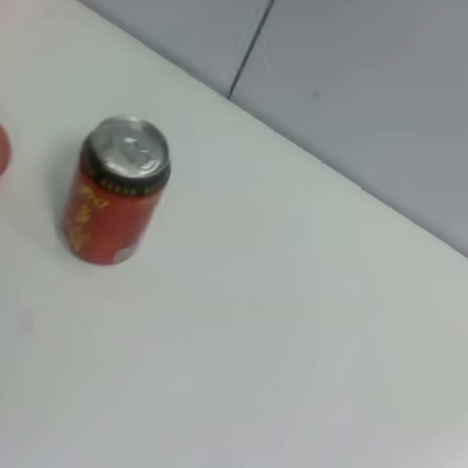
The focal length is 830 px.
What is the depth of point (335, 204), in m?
0.752
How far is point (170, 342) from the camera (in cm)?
61.4
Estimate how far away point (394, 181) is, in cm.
74.5
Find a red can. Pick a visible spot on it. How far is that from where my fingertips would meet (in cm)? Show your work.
Where the fingertips would meet: at (206, 347), depth ≈ 12.0 cm
Red can: at (115, 190), depth ≈ 55.7 cm
Forward = object depth − fingertip depth = 55.7 − 12.0 = 43.7 cm
Right of the fingertips ≈ -5.2 cm
Down from the fingertips ≈ 0.4 cm
Distance = √(forward² + right² + down²) = √(43.7² + (-5.2)² + 0.4²) = 44.0 cm
